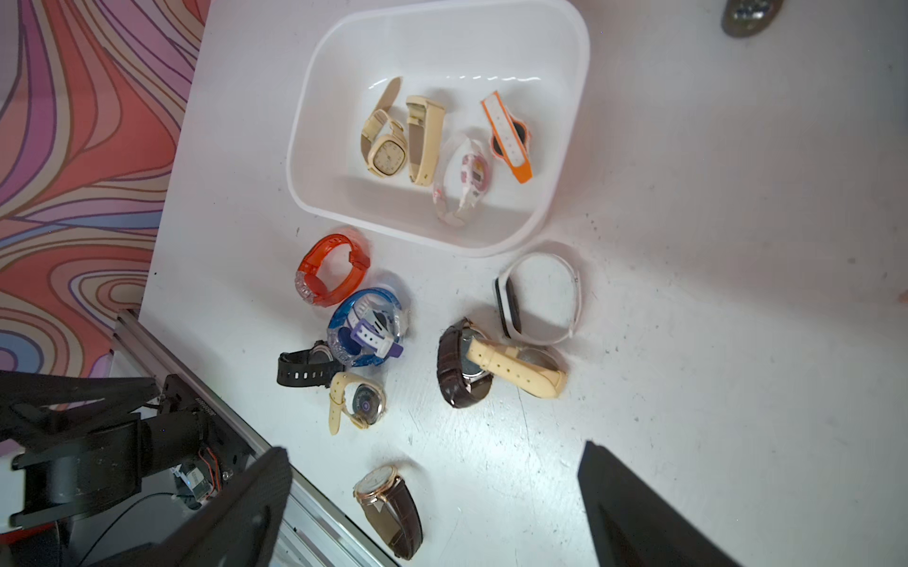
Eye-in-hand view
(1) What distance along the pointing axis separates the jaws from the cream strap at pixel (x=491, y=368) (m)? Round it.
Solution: About 0.11 meters along the axis.
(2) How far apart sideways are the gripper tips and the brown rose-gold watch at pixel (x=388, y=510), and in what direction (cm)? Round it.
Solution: Maybe 5 centimeters left.
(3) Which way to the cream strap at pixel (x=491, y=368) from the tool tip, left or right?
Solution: Right, as far as I can tell.
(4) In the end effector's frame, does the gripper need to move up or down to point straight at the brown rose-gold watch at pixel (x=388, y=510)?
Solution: Shift down.
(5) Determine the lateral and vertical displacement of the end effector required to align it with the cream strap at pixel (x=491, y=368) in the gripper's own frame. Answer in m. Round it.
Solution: Shift 0.03 meters right and 0.06 meters down.
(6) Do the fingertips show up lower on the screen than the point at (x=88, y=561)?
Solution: No.
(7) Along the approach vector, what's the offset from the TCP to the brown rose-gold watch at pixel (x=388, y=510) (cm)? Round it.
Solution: The brown rose-gold watch at pixel (x=388, y=510): 10 centimeters.
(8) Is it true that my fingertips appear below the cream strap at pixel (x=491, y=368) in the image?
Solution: Yes.
